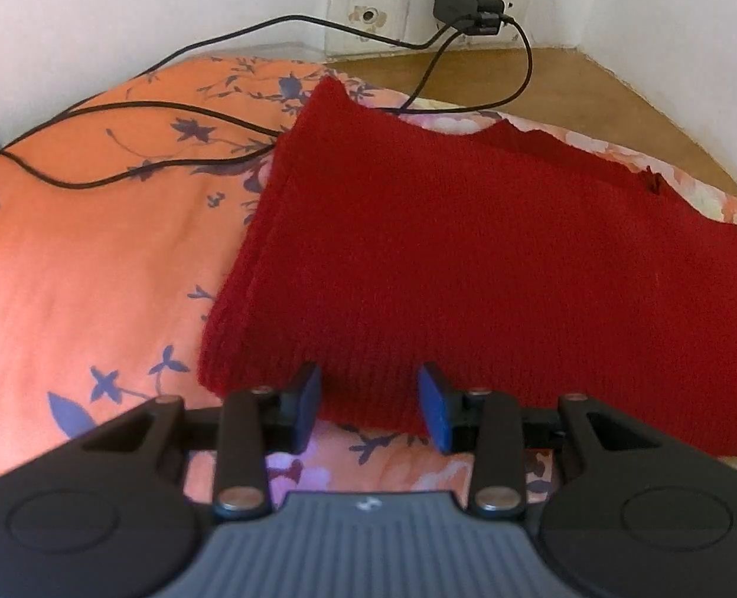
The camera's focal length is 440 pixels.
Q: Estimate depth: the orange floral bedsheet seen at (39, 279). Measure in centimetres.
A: 21.3 cm
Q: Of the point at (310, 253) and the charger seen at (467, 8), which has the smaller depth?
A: the point at (310, 253)
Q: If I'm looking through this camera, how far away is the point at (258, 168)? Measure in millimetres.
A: 289 mm
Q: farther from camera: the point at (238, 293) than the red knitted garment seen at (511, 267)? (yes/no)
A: no
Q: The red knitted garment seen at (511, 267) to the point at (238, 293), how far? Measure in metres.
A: 0.140 m
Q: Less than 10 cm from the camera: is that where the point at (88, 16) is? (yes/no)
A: no
